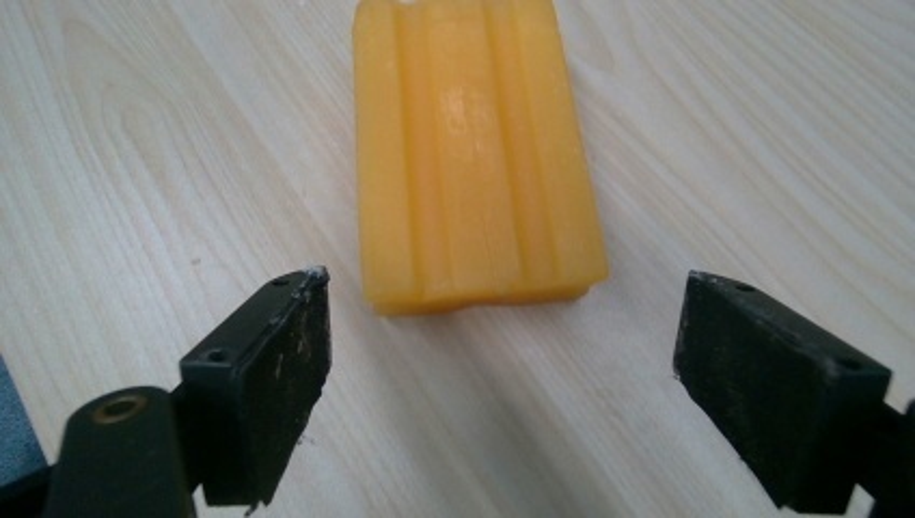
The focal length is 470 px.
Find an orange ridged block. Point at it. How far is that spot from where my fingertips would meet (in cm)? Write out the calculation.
Where the fingertips would meet: at (493, 286), depth: about 11.2 cm
Orange ridged block: at (482, 225), depth: about 14.0 cm
Forward = object depth - fingertip depth = 14.0 - 11.2 = 2.8 cm
Right of the fingertips: about -0.1 cm
Down from the fingertips: about -1.6 cm
Straight-line distance = sqrt(forward^2 + right^2 + down^2) = sqrt(2.8^2 + (-0.1)^2 + (-1.6)^2) = 3.2 cm
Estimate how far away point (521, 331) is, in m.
0.161
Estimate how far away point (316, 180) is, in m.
0.175
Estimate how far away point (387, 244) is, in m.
0.137
